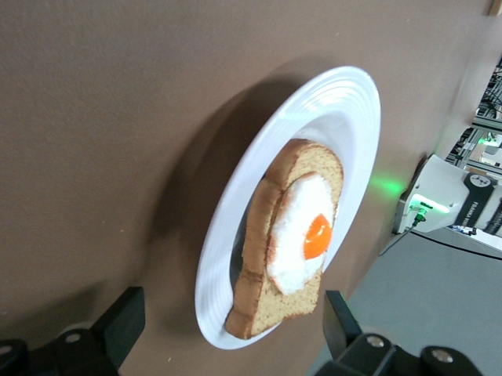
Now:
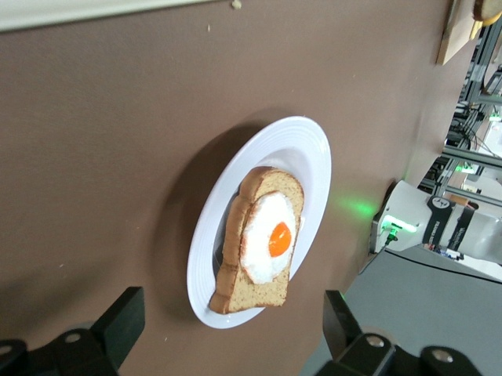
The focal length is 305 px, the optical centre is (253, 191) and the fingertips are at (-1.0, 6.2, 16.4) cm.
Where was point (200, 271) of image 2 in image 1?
[214, 284]
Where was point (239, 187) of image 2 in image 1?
[268, 168]
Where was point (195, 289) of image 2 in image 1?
[206, 307]
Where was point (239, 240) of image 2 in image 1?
[266, 240]
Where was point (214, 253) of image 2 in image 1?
[232, 258]
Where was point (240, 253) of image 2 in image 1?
[267, 258]
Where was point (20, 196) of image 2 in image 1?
out of view
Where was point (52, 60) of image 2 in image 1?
out of view
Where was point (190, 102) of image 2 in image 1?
[197, 35]
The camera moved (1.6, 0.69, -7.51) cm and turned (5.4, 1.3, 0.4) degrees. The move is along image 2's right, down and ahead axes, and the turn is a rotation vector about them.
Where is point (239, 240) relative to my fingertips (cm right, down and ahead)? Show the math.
In image 1: (266, 240)
Lens distortion: small
Without the rotation = (266, 240) rotated by (-5.4, -1.3, -0.4) degrees = (260, 270)
Disparity in y = 270 - 240 = 30 px
Pixels from centre = 270 - 191 = 79 px
Depth = (focal length * move down - pixels from centre * move ahead) / disparity = (305 * 0.69 - 79 * (-7.51)) / 30 = (210.45 - (-593.29)) / 30 = 803.74 / 30 = 26.8 cm
Right of the camera = (x - centre x) * depth / focal length = (239 - 253) * 26.8 / 305 = -1.2 cm
Down from the camera = (y - centre y) * depth / focal length = (240 - 191) * 26.8 / 305 = 4.3 cm
From the fingertips = (right, down, depth) - fingertips = (-1.2, 4.3, 26.8) - (-1.0, 6.2, 16.4) = (-0.2, -1.9, 10.4) cm
Between the fingers? no
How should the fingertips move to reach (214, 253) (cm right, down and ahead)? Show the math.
In image 1: (232, 258)
Lens distortion: small
Without the rotation = (232, 258) rotated by (-5.4, -1.3, -0.4) degrees = (225, 289)
Disparity in y = 289 - 253 = 36 px
Pixels from centre = 289 - 191 = 98 px
Depth = (focal length * move down - pixels from centre * move ahead) / disparity = (305 * 0.69 - 98 * (-7.51)) / 36 = (210.45 - (-735.98)) / 36 = 946.43 / 36 = 26.3 cm
Right of the camera = (x - centre x) * depth / focal length = (214 - 253) * 26.3 / 305 = -3.4 cm
Down from the camera = (y - centre y) * depth / focal length = (253 - 191) * 26.3 / 305 = 5.3 cm
From the fingertips = (right, down, depth) - fingertips = (-3.4, 5.3, 26.3) - (-1.0, 6.2, 16.4) = (-2.4, -0.9, 9.9) cm
Between the fingers? no
